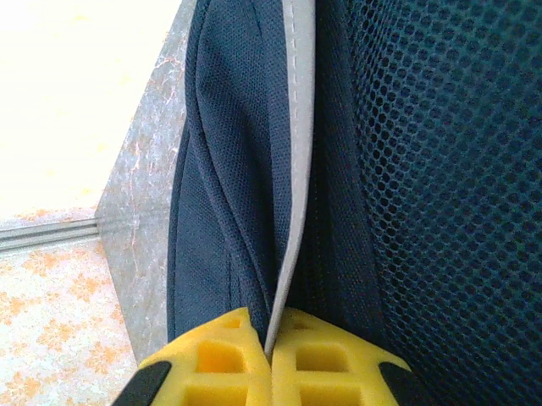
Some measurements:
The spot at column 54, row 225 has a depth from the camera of 0.653m.
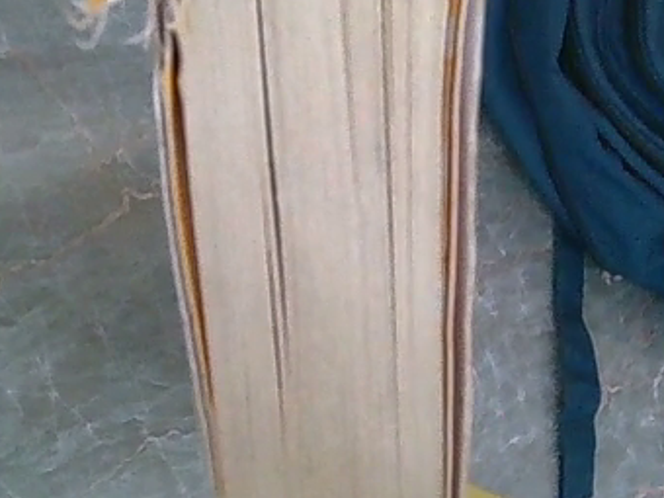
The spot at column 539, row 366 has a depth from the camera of 0.403m.
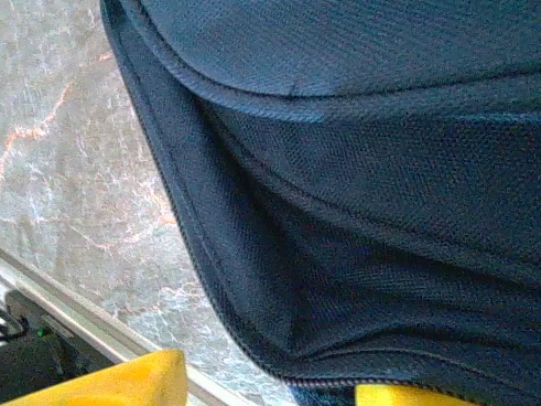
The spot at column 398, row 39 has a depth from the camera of 0.067m.
